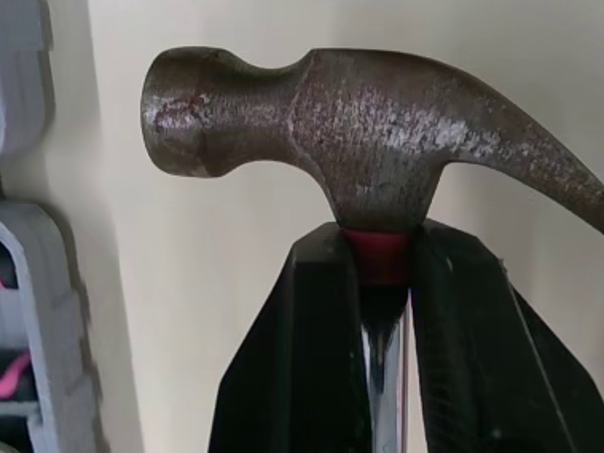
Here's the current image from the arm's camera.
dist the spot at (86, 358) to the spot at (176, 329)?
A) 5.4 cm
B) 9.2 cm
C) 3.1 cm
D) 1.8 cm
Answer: C)
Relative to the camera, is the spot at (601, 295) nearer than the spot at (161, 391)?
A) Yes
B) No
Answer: A)
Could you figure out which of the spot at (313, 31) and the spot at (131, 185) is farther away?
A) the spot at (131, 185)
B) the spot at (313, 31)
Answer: A)
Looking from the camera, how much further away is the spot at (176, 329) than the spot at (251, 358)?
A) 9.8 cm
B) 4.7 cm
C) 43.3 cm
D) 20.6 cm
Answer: A)
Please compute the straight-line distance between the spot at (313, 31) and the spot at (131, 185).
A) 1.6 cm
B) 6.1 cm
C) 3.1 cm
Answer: B)
